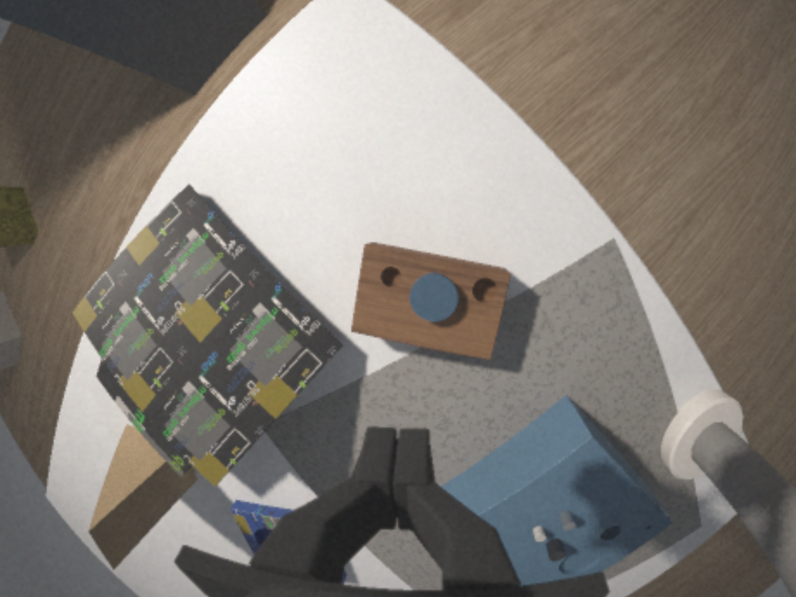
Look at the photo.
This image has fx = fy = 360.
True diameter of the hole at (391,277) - 13 mm
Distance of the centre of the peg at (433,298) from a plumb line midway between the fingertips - 23 mm
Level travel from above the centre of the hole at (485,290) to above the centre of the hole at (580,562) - 243 mm
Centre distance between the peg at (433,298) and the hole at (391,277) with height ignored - 29 mm
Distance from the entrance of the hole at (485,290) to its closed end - 9 mm
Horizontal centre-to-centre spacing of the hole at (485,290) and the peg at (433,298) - 32 mm
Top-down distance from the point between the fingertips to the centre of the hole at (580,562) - 236 mm
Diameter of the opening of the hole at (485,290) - 16 mm
